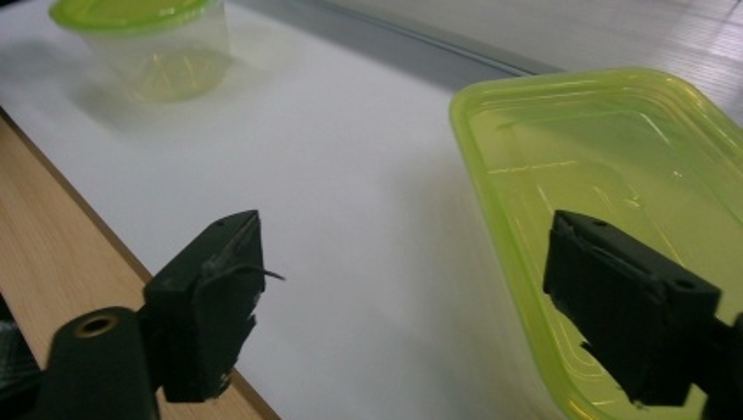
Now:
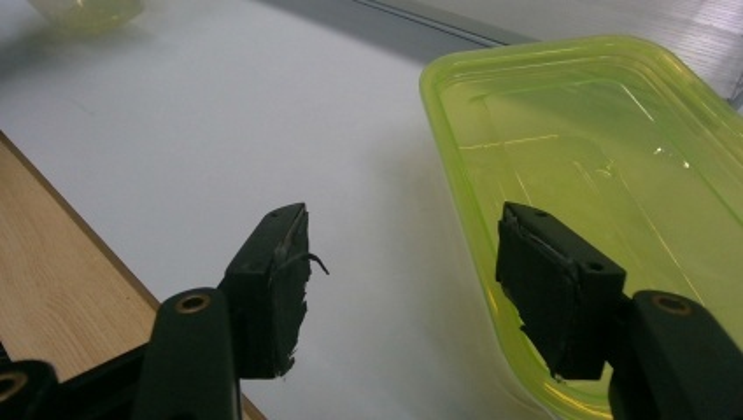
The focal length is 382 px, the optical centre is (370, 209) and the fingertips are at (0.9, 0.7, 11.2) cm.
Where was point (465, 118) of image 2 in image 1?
[493, 144]
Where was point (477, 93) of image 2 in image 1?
[504, 121]
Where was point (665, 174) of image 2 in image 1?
[686, 201]
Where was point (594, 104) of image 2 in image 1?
[614, 132]
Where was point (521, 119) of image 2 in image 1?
[544, 146]
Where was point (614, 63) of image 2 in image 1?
[636, 95]
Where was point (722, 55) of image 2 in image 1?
[739, 86]
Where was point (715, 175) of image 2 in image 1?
[737, 205]
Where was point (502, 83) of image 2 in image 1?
[528, 111]
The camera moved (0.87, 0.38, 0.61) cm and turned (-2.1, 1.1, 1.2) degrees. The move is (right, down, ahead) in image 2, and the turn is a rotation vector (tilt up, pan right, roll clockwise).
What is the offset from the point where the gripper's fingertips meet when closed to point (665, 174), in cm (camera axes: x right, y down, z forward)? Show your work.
Match in image 1: (686, 201)
Lens distortion: small
Without the rotation = (686, 201) rotated by (2.1, -1.1, -1.2) degrees = (674, 181)
Parallax in x = 674 - 665 = 9 px, too small to triangulate
Depth ~ 18.3 cm
Right of the camera = (x - centre x) * depth / focal length = (665 - 370) * 18.3 / 382 = 14.1 cm
Down from the camera = (y - centre y) * depth / focal length = (174 - 209) * 18.3 / 382 = -1.7 cm
From the fingertips = (right, down, depth) - fingertips = (14.1, -1.7, 18.3) - (0.9, 0.7, 11.2) = (13.2, -2.4, 7.1) cm
If I closed now, would that point be between the fingertips? no
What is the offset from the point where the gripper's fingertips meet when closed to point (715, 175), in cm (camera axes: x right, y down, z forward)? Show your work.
Match in image 1: (737, 205)
Lens distortion: small
Without the rotation = (737, 205) rotated by (2.1, -1.1, -1.2) degrees = (723, 184)
Parallax in y = 184 - 175 = 9 px, too small to triangulate
Depth ~ 17.5 cm
Right of the camera ~ 16.0 cm
Down from the camera ~ -1.6 cm
From the fingertips = (right, down, depth) - fingertips = (16.0, -1.6, 17.5) - (0.9, 0.7, 11.2) = (15.1, -2.3, 6.3) cm
If I closed now, would that point be between the fingertips? no
